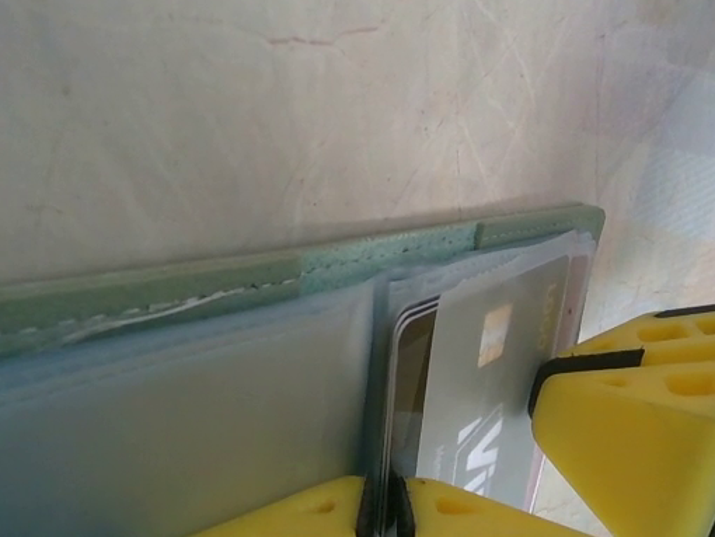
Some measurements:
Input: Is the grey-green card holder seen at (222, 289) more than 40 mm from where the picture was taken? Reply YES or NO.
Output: YES
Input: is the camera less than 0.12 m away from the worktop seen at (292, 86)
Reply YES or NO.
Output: YES
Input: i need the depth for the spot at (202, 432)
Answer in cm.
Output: 6.6 cm
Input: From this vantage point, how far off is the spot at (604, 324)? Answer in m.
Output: 0.185 m
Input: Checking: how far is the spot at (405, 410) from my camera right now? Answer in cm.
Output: 8.8 cm
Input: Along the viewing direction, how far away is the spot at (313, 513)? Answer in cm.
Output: 7.4 cm
